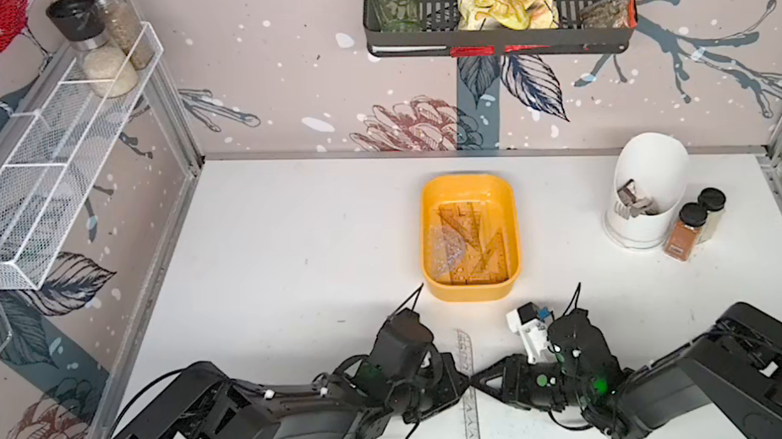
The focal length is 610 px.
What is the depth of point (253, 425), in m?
0.473
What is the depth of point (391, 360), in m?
0.717
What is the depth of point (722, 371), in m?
0.530
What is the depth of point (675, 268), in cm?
105.4
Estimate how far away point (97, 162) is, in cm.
78.5
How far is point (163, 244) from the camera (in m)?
1.162
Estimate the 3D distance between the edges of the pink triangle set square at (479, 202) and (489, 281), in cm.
16.0
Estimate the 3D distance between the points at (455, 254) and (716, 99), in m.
0.609
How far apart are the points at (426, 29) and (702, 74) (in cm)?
56.0
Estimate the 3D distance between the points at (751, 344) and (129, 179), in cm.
99.6
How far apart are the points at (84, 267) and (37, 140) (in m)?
0.243
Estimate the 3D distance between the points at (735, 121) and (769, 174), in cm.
12.8
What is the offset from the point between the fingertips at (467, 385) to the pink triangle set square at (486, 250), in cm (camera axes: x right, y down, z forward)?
3.6, -18.7, 17.0
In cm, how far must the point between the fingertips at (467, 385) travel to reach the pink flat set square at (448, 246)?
26.0
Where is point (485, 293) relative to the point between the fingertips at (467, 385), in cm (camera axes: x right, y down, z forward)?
3.2, -12.0, 10.8
